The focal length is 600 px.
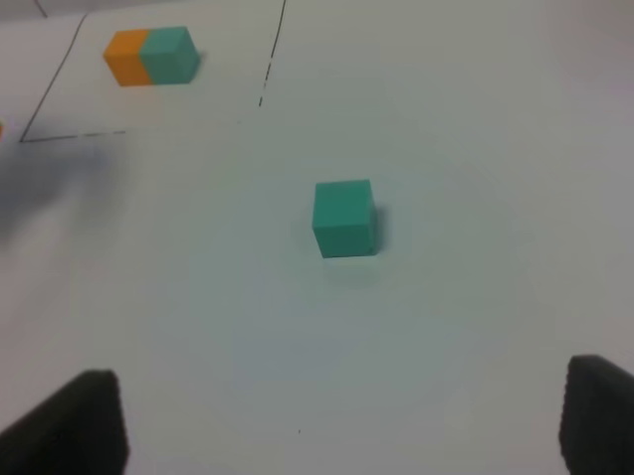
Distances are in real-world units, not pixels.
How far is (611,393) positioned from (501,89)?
46.1cm

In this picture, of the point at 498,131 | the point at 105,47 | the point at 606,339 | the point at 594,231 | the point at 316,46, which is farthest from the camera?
the point at 105,47

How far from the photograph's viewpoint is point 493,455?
328 mm

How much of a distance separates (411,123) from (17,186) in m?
0.357

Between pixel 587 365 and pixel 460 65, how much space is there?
19.06 inches

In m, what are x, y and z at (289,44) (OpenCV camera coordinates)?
(-0.029, -0.200, 0.622)

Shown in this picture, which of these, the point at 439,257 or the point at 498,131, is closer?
the point at 439,257

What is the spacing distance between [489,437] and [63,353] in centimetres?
28.6

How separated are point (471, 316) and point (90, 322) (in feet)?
0.874

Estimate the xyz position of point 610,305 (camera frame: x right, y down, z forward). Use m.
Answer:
(0.181, 0.042, 0.373)

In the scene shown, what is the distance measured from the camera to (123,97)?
2.003ft

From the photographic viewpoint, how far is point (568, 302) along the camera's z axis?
1.246ft

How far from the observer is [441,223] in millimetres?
438

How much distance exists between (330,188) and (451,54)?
0.740 ft

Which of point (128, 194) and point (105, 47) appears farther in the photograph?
point (105, 47)

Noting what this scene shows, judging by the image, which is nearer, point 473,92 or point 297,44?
point 473,92

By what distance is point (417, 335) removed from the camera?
0.382 meters

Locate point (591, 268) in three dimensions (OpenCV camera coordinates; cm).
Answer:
(17.8, 2.0, 39.2)

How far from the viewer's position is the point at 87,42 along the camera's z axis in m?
0.694

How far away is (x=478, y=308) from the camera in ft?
1.270

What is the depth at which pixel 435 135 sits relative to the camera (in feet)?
1.635

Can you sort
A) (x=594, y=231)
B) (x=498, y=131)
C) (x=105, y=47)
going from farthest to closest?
1. (x=105, y=47)
2. (x=498, y=131)
3. (x=594, y=231)

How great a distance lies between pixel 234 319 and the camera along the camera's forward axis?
414 mm
